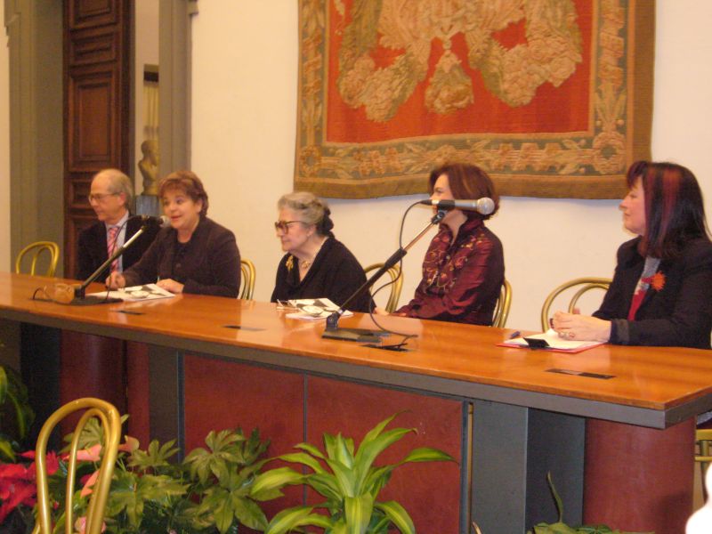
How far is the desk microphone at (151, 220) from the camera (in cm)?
442.7
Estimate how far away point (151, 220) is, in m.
4.401
